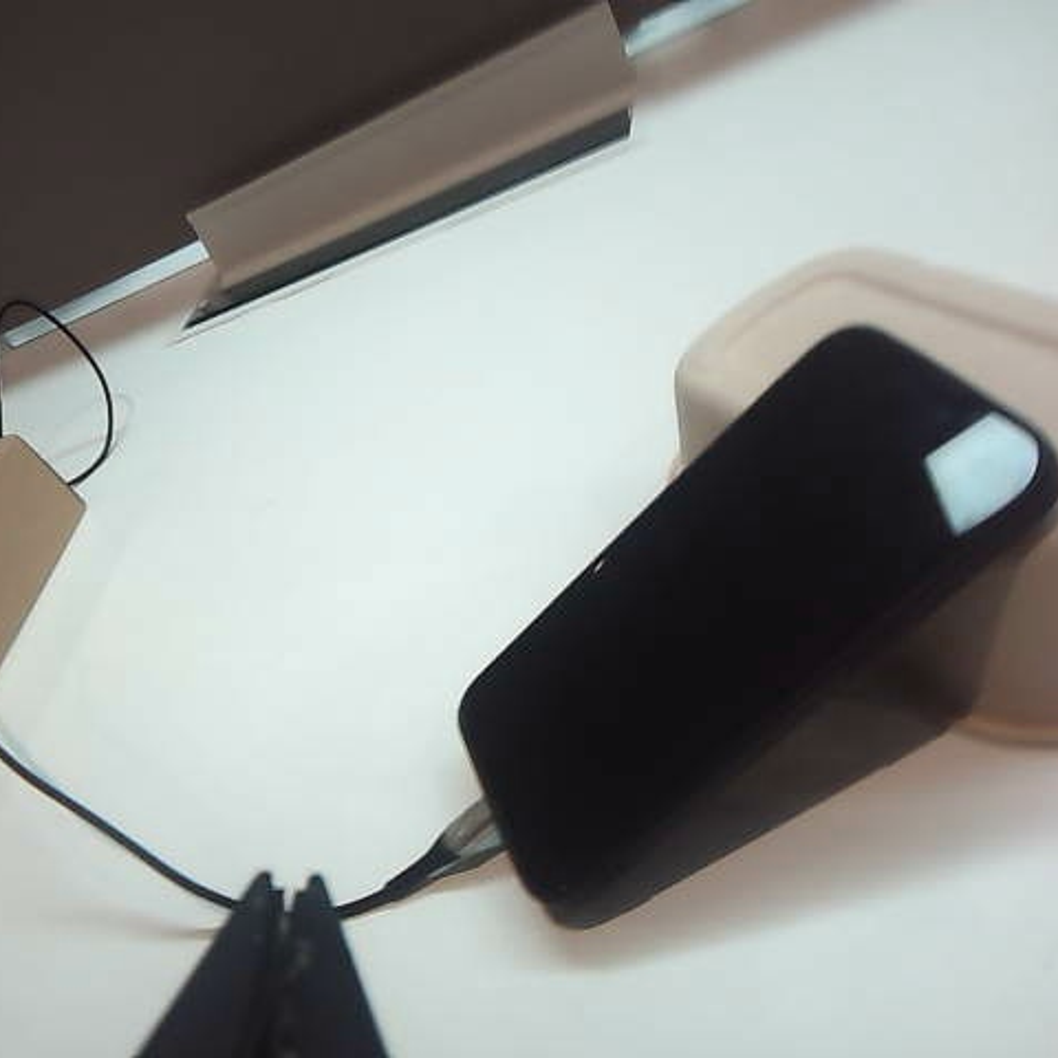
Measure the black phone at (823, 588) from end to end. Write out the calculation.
Physical size ≈ 16.3 cm
Opposite edges: (523, 882), (1007, 410)
Size in the image = √((1007 − 523)² + (882 − 410)²) = 676 px
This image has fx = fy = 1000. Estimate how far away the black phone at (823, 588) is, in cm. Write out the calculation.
Distance from the camera = focal length × physical size ÷ size in the image = 1000 × 16.3 ÷ 676 = 24.1 cm
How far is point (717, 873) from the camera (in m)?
0.258
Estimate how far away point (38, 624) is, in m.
0.557
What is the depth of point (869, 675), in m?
0.273
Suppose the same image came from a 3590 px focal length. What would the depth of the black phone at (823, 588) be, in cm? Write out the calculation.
Distance from the camera = focal length × physical size ÷ size in the image = 3590 × 16.3 ÷ 676 = 86.6 cm
